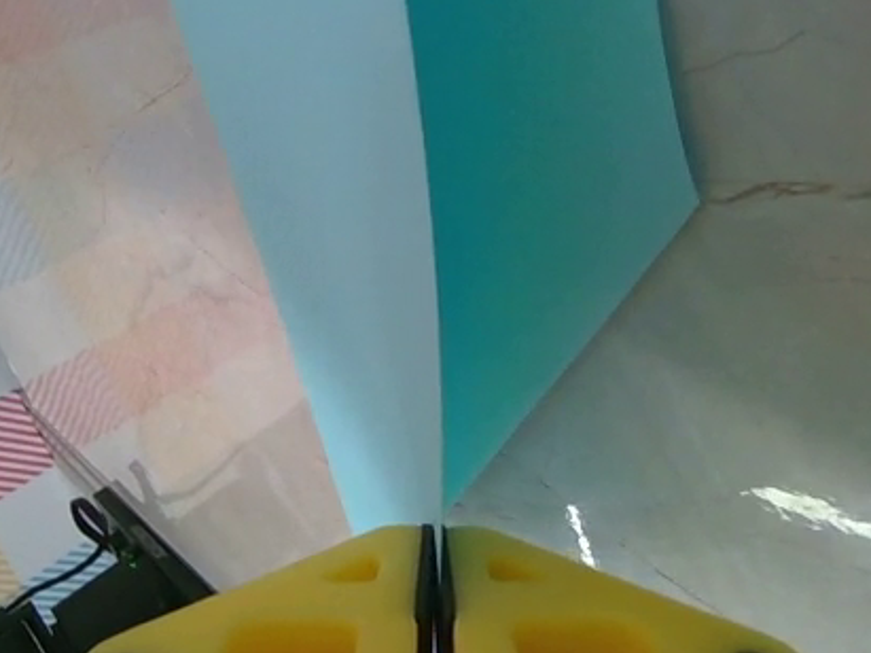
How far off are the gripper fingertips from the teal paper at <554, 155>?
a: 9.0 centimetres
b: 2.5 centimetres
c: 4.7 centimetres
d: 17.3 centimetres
c: 4.7 centimetres

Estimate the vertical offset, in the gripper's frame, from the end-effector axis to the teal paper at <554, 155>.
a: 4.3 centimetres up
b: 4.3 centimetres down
a: 4.3 centimetres up

